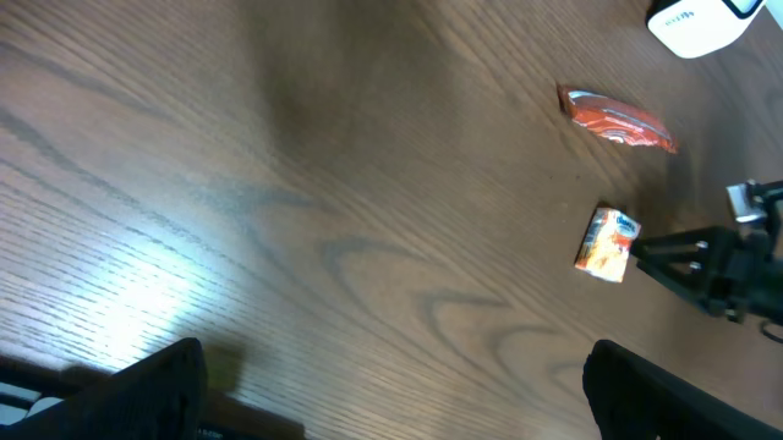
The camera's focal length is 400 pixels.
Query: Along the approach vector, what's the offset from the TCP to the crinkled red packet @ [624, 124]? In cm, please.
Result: 36.8
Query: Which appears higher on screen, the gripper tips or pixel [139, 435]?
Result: the gripper tips
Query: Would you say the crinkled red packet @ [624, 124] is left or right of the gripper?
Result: right
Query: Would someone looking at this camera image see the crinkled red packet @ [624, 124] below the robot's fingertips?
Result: no
